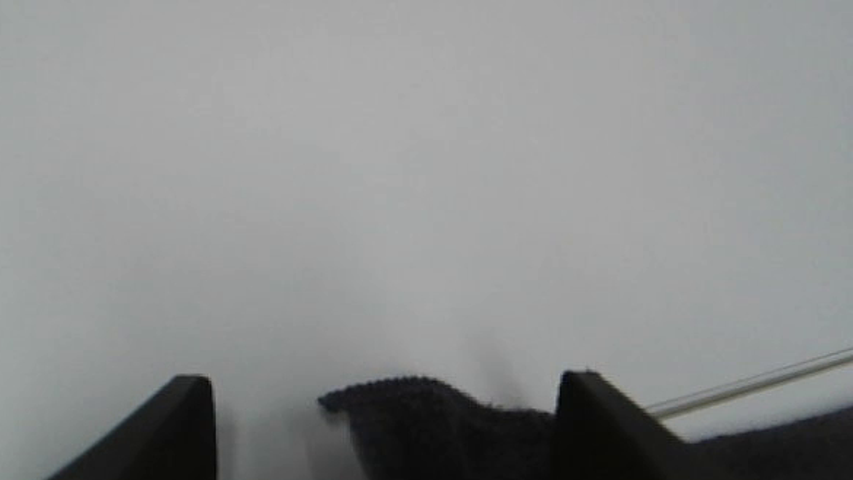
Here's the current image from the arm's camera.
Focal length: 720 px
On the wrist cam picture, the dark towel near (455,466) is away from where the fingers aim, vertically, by 2.3 centimeters down.
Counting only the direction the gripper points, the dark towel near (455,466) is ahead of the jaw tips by 1.9 centimeters.
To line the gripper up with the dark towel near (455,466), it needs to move 1.5 centimeters to the right.
